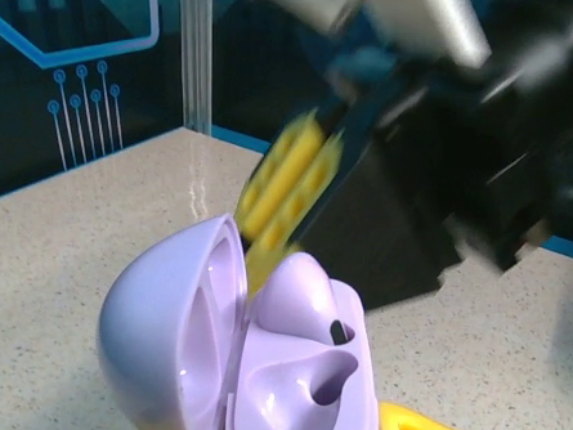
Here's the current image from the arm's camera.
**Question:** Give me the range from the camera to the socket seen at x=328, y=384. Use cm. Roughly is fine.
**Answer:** Approximately 7 cm

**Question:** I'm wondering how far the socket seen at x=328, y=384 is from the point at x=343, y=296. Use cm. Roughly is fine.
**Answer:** Approximately 2 cm

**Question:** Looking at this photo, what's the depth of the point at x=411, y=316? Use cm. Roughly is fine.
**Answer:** Approximately 51 cm

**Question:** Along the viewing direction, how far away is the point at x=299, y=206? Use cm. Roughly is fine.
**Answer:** Approximately 16 cm

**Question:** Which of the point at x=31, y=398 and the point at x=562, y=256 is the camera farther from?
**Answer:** The point at x=562, y=256

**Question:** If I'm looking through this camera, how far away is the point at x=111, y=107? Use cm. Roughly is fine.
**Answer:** Approximately 81 cm

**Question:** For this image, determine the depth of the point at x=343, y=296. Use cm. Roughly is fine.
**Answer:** Approximately 9 cm

